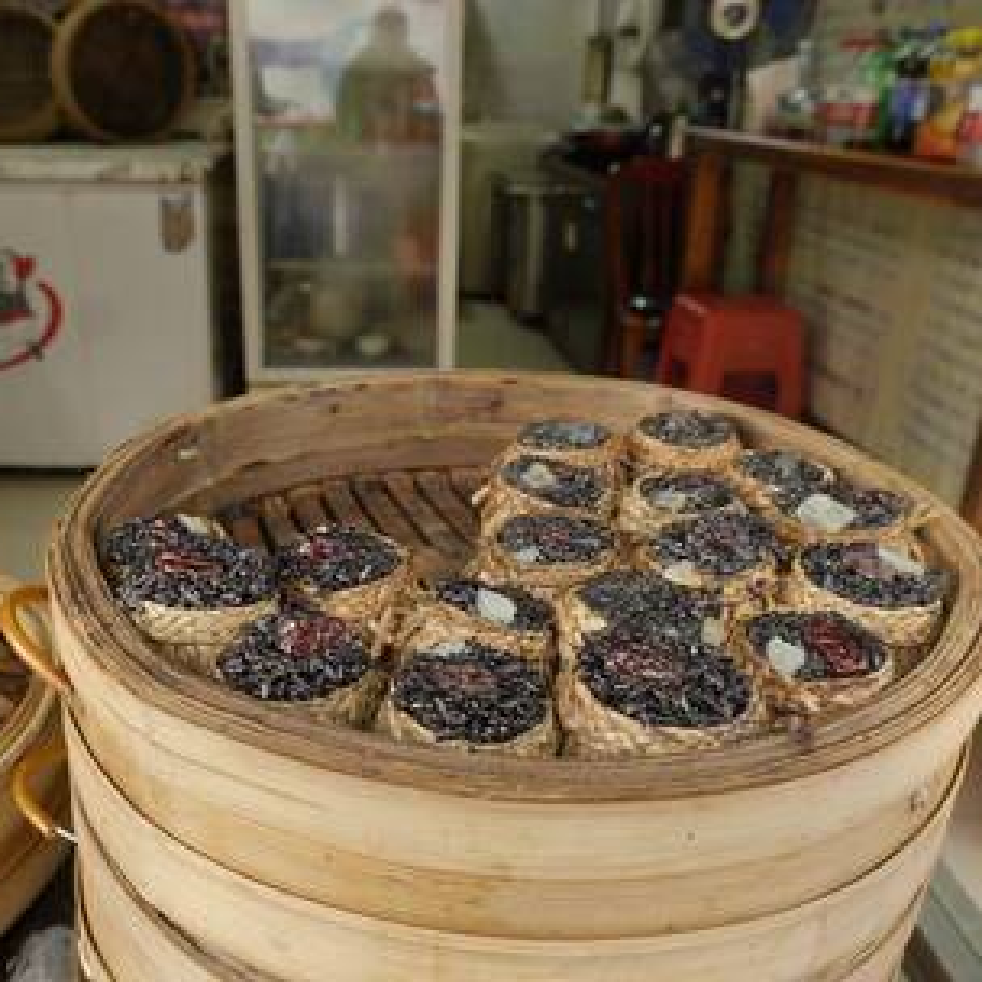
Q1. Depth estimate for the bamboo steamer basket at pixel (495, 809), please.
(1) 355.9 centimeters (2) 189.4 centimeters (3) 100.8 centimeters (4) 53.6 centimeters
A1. 4

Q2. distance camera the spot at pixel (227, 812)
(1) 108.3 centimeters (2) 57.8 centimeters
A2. 2

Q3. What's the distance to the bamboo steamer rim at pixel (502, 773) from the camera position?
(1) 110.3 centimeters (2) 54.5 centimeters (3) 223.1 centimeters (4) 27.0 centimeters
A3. 2

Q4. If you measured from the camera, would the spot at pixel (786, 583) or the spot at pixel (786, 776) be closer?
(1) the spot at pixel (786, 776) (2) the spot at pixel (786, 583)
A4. 1

